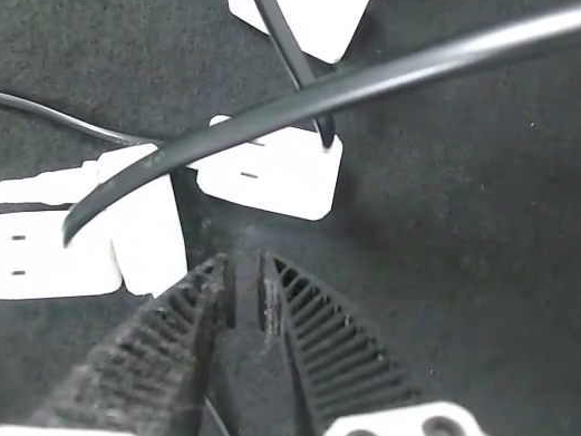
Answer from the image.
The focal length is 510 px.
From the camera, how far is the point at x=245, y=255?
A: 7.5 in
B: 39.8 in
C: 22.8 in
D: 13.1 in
A
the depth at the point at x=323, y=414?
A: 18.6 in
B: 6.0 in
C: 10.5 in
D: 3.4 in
D
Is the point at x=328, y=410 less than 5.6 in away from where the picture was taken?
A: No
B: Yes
B
